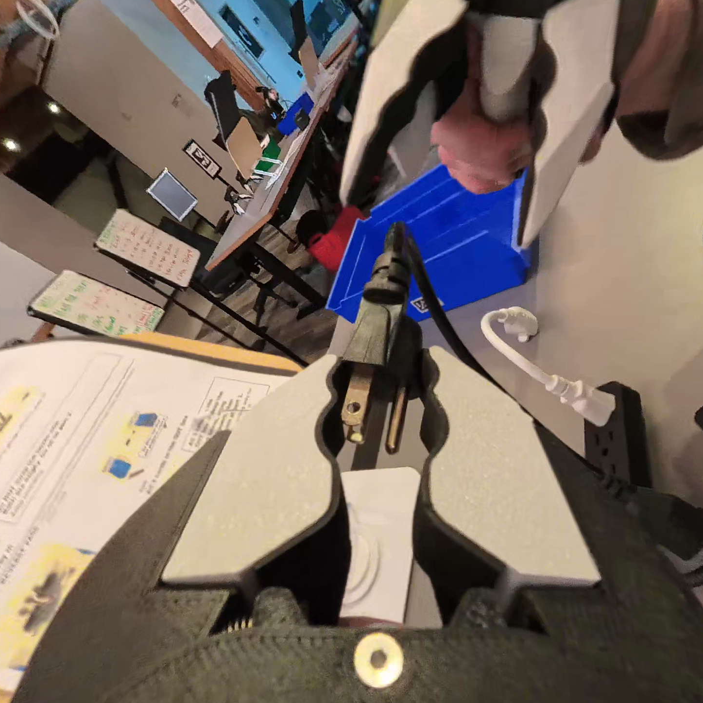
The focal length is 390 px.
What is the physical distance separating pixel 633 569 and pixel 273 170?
313.8 centimetres

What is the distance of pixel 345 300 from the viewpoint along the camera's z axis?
1.942 ft

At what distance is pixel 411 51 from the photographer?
0.170 m

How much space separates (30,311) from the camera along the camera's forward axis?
1.281 metres

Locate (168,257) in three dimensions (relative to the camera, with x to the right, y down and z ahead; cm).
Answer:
(-71.8, -35.7, 168.0)

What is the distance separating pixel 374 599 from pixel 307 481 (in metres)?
0.390

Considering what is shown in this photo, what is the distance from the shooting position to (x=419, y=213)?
0.681m

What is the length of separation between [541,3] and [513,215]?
1.337 ft

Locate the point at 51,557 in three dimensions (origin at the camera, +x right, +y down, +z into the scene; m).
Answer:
(-0.236, 0.167, 0.315)

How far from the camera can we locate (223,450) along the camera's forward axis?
87 millimetres

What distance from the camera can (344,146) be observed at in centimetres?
368.6

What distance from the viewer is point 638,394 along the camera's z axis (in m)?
0.308

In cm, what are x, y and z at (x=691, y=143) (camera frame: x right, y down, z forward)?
(22.3, -13.4, 25.3)

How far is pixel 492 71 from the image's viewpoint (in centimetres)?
20.0

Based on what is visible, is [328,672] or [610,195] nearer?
[328,672]

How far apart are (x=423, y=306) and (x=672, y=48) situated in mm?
375

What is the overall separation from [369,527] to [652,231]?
1.479ft

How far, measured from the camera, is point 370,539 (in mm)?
429

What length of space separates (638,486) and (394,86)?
28.4 cm
